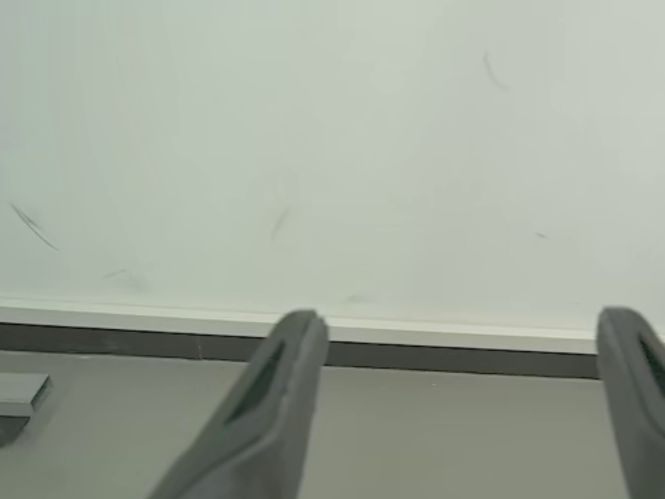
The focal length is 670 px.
[request] For the log: distance between the point at (420, 325) and the point at (372, 26) in centimeters? Just the number.
[reply] 34.3
[request] In three-dimensional space, how far apart are the point at (461, 111) and the point at (365, 490) in centimeters? Just the number.
[reply] 39.1
[request] Need depth of the point at (372, 26) from the camera. (Unit: centimeters) Just the number.
[reply] 61.7
[request] Along the camera's viewing axis, how much farther is the point at (346, 422) than the point at (461, 111) in centimeters? Just the number.
[reply] 10.6
